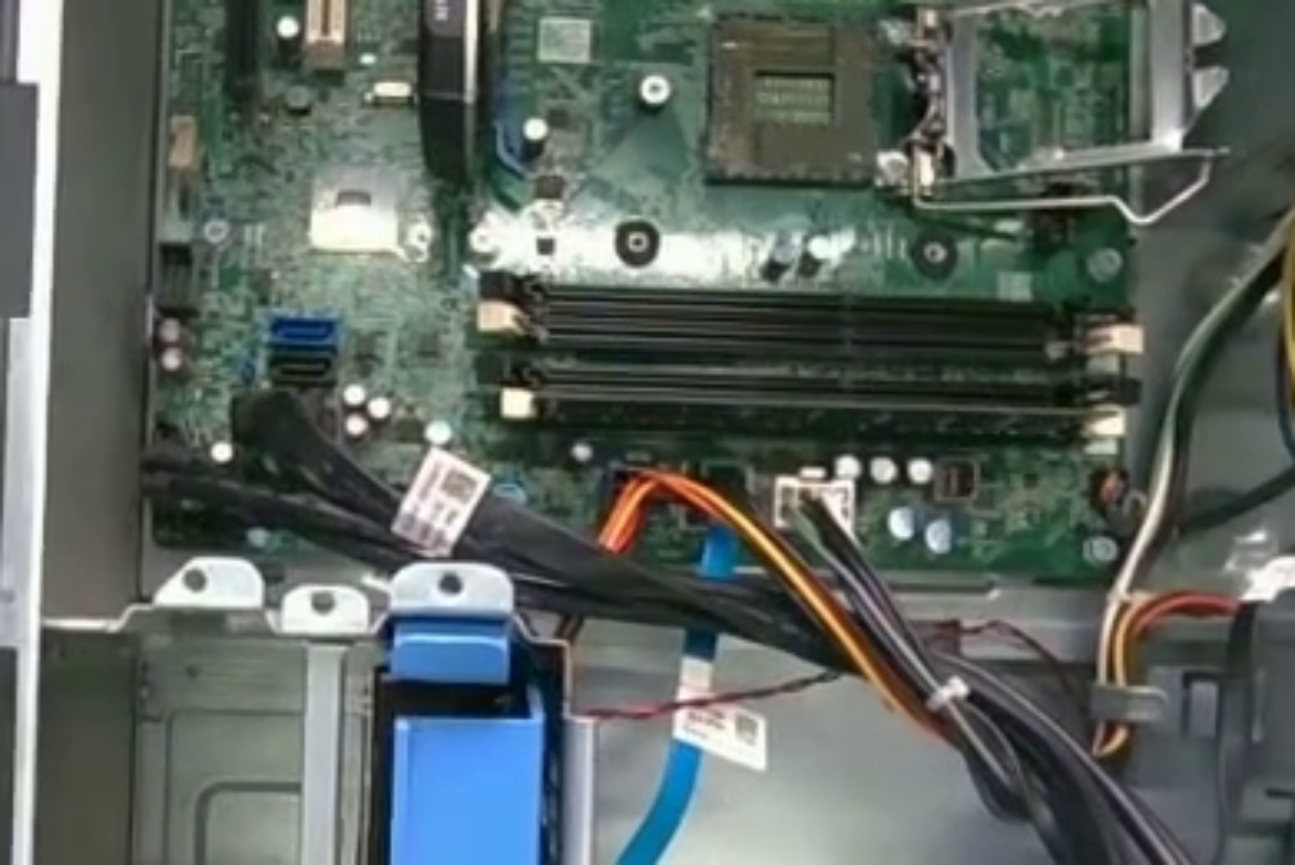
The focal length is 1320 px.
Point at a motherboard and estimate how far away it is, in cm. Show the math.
Pixel: (554, 140)
Edge pixels: (161, 177), (1105, 198)
Apparent size = √((1105 - 161)² + (198 - 177)²) = 944 px
Actual size ≈ 23.4 cm
Depth = focal length · actual size / apparent size = 1320 · 23.4 / 944 = 32.7 cm
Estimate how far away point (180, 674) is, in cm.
34.1
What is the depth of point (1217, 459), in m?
0.34
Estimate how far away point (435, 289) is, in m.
0.33
